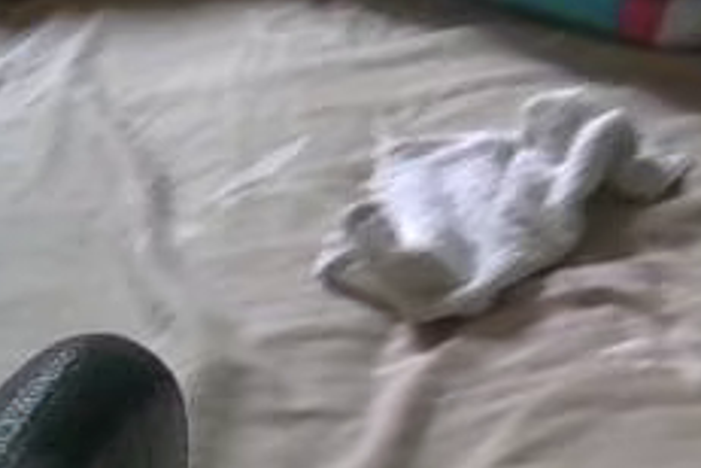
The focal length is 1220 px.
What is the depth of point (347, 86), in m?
0.782
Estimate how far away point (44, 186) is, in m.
0.756
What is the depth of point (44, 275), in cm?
67.6
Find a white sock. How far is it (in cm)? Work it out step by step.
Position in the image: (484, 214)
Endpoints: (334, 291), (625, 109)
Size in the image = √((625 − 334)² + (291 − 109)²) = 343 px
Real size ≈ 17.8 cm
Depth = focal length × real size ÷ size in the image = 1220 × 17.8 ÷ 343 = 63.3 cm
